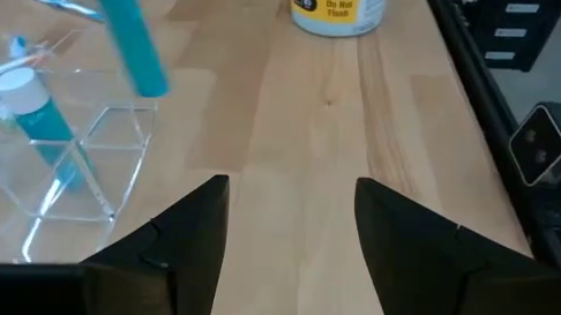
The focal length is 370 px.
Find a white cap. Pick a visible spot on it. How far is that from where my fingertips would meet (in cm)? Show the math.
Where the fingertips would meet: pixel (290, 192), depth ~ 11.0 cm
White cap: pixel (23, 92), depth ~ 22.1 cm
Ahead = object depth - fingertip depth = 22.1 - 11.0 = 11.1 cm
Right of the fingertips ~ -14.9 cm
Down from the fingertips ~ -4.0 cm
Straight-line distance = sqrt(ahead**2 + right**2 + down**2) = sqrt(11.1**2 + (-14.9)**2 + (-4.0)**2) = 19.0 cm
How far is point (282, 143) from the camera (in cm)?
30.9
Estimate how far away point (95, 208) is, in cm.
26.9
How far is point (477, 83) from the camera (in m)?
0.349
